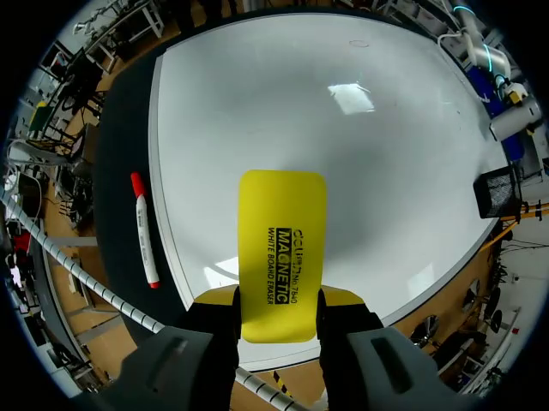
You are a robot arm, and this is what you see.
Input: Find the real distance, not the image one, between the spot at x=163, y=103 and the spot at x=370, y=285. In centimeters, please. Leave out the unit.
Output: 36.8
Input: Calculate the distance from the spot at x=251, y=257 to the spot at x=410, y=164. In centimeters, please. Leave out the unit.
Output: 21.9
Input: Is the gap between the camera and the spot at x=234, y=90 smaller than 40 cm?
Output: yes
